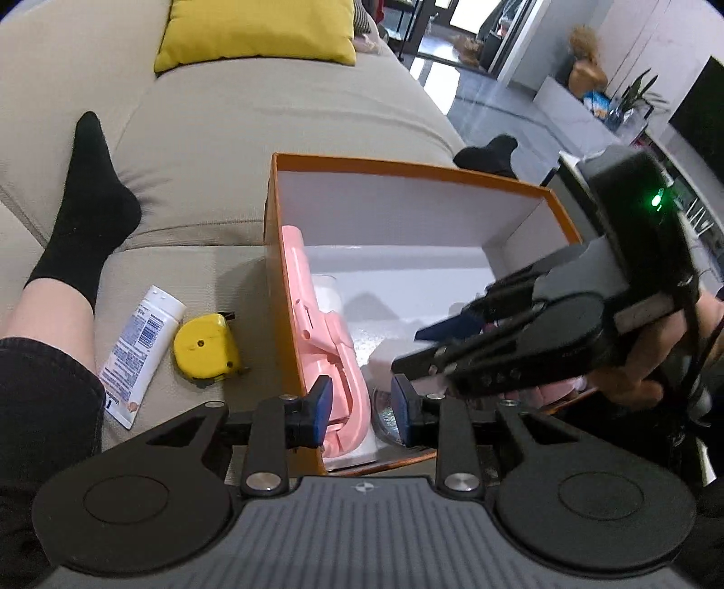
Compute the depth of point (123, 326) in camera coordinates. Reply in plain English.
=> Along the camera's viewing axis, point (123, 326) is 236 mm out.
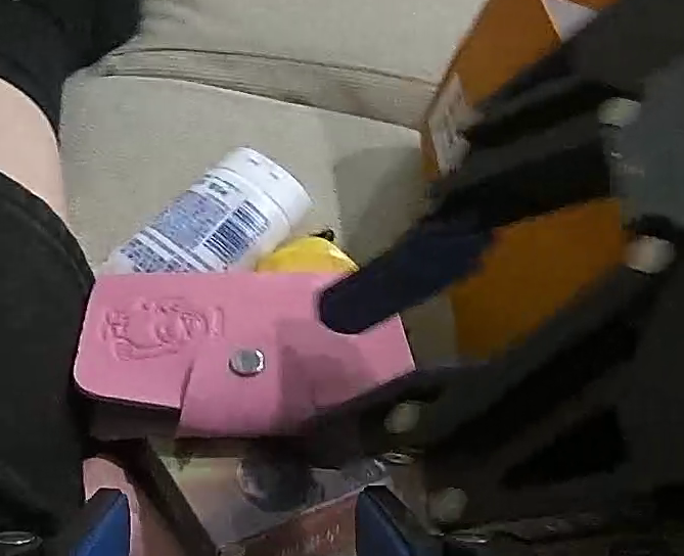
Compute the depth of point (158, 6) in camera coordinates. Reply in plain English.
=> Along the camera's viewing axis, point (158, 6) is 385 mm out.
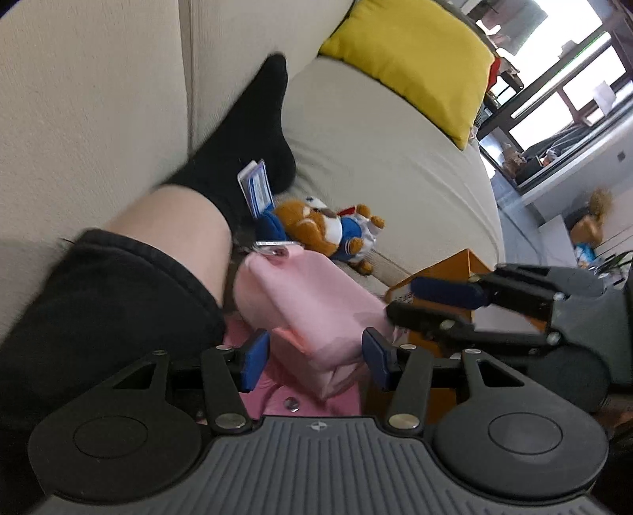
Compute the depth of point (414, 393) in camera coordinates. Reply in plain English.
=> Along the camera's viewing axis, point (414, 393) is 71 mm out.
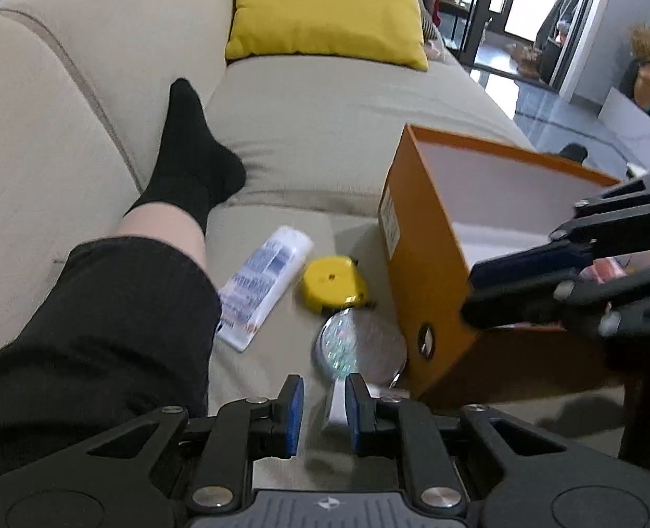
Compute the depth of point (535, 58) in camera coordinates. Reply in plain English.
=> Along the camera's viewing axis, point (535, 58) is 2269 mm out.
